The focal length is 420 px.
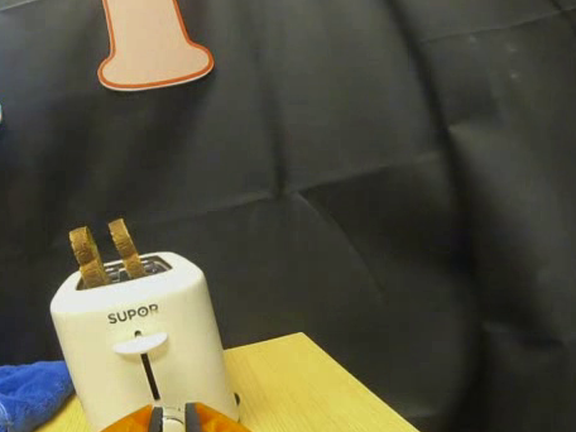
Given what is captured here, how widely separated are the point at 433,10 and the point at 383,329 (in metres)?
0.48

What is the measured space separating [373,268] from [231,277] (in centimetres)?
19.5

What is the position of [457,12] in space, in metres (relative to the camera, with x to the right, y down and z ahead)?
(0.233, -0.277, 0.410)

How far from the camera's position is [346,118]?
1.760 feet

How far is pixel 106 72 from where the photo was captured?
476mm

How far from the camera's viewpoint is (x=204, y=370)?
0.906ft

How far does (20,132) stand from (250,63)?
347 millimetres

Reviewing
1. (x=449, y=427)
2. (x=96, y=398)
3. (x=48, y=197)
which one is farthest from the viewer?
(x=449, y=427)

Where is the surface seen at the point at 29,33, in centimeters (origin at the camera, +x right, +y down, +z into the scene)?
(-33.8, -30.5, 42.4)

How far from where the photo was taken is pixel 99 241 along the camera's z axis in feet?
1.55

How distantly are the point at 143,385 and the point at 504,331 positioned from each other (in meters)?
0.41

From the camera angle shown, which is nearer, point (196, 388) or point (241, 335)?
point (196, 388)

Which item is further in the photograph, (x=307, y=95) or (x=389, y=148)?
(x=307, y=95)

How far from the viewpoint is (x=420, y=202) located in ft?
1.62

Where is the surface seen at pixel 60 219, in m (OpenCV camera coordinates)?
(-0.289, 0.003, 0.452)

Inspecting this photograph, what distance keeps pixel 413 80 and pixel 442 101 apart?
0.174 ft

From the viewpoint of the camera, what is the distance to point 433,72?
45.7cm

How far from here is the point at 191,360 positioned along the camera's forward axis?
270 millimetres

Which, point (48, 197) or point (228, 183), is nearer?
point (48, 197)

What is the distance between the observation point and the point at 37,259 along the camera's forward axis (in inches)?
17.25

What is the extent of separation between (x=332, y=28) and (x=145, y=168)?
0.36 metres

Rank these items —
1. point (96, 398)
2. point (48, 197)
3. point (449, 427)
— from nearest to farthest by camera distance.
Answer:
point (96, 398) → point (48, 197) → point (449, 427)

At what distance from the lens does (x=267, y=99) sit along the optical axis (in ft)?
1.85
